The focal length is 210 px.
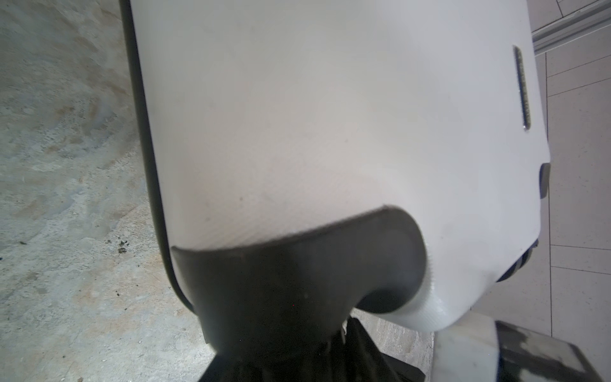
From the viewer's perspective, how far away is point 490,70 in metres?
0.124

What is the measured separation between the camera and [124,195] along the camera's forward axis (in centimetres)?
20.7

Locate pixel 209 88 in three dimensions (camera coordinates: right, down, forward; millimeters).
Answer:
(-23, -28, 56)

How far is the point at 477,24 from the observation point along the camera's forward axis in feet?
0.380

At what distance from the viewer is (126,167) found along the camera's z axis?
0.208 m

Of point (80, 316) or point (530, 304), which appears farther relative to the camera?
point (530, 304)

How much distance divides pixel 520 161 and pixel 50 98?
36.7 cm

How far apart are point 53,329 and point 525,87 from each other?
0.415 metres

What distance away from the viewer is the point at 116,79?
0.205 metres

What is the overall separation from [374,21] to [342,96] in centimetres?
3.3

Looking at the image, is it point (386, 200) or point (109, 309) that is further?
point (109, 309)

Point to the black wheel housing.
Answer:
(298,280)

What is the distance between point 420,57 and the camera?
86mm

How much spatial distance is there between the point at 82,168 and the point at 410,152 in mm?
260

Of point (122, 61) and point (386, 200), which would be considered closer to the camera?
point (386, 200)

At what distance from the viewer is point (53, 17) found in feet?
0.604

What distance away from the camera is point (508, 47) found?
0.466ft

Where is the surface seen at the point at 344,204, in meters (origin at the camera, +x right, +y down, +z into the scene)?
(0.013, 0.001, 0.058)
